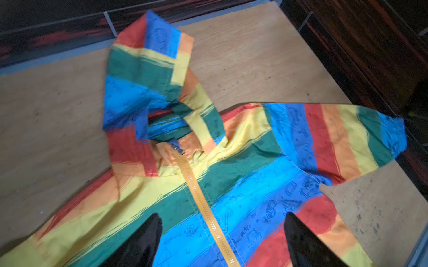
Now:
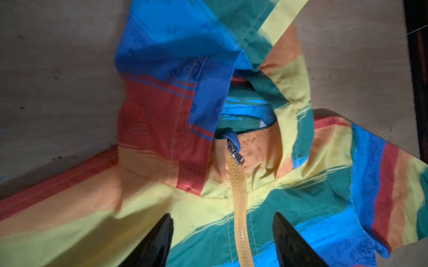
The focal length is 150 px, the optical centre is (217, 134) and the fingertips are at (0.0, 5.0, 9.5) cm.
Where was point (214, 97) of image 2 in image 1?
[143, 124]
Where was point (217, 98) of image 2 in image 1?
[144, 124]
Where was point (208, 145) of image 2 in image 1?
[149, 147]
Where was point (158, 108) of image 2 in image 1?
[122, 139]
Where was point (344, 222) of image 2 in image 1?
[280, 169]
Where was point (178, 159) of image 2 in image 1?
[140, 160]
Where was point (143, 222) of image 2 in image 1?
[132, 199]
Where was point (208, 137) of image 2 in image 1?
[146, 143]
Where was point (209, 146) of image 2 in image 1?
[151, 147]
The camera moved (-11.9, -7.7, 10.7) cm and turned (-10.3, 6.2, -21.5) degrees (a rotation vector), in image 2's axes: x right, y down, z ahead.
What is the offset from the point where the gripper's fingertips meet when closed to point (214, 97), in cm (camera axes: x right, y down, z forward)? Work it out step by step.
Same point in image 1: (143, 124)
Lens distortion: small
Without the rotation = (143, 124) rotated by (10.3, -6.2, 21.5) degrees = (133, 62)
Shift in x = 133 - 214 = -81 px
Pixels from centre = 133 - 217 = -84 px
Depth = (focal length * move right - pixels from centre * move ahead) / shift = (150 * (-11.9) - (-84) * 10.7) / (-81) = (-1785 - (-898.8)) / (-81) = -886.2 / (-81) = 10.9 cm
Right of the camera ~ -0.2 cm
Down from the camera ~ -2.5 cm
From the fingertips = (right, down, depth) - fingertips = (-0.2, -2.5, 10.9) - (0.0, 5.0, 9.5) = (-0.2, -7.5, 1.4) cm
Between the fingers? no
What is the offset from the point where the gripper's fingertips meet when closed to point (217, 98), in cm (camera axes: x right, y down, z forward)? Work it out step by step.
Same point in image 1: (144, 124)
Lens distortion: small
Without the rotation = (144, 124) rotated by (10.3, -6.2, 21.5) degrees = (134, 63)
Shift in x = 134 - 217 = -83 px
Pixels from centre = 134 - 217 = -83 px
Depth = (focal length * move right - pixels from centre * move ahead) / shift = (150 * (-11.9) - (-83) * 10.7) / (-83) = (-1785 - (-888.1)) / (-83) = -896.9 / (-83) = 10.8 cm
Right of the camera ~ 0.0 cm
Down from the camera ~ -2.4 cm
From the fingertips = (right, down, depth) - fingertips = (0.0, -2.4, 10.8) - (0.0, 5.0, 9.5) = (0.0, -7.4, 1.3) cm
Between the fingers? no
